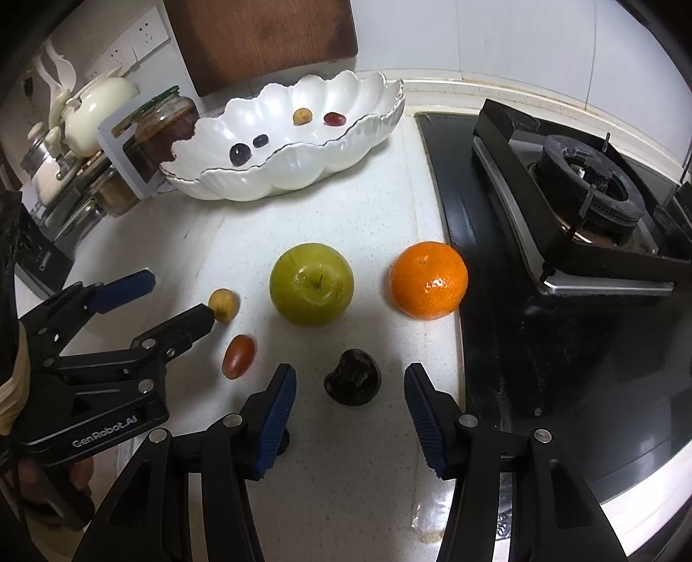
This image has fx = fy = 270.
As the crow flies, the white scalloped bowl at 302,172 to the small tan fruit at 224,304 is 11.5 cm.
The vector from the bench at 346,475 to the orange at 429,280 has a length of 11.2 cm.
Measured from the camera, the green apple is 13.5 cm away.
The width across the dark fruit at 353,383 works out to 2.4 cm.
